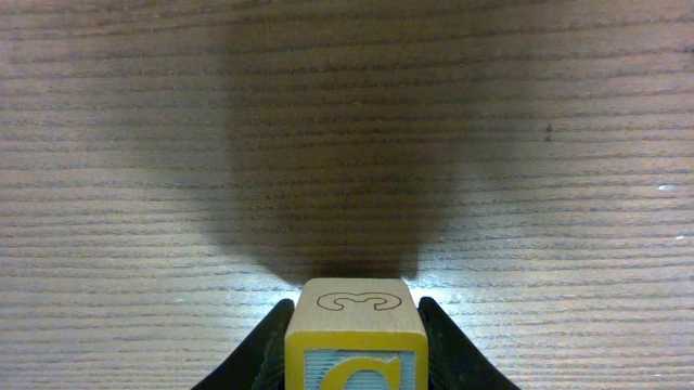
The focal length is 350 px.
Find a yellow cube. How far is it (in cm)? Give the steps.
Position in the image: (355, 339)
Edge pixels: (286, 334), (425, 334)
Size in the image = 425 - 286 = 139 px
Real size ≈ 3.0 cm
Depth = focal length · real size / size in the image = 350 · 3.0 / 139 = 7.6 cm
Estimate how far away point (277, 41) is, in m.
0.085
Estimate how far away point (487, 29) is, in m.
0.084
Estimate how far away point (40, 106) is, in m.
0.090
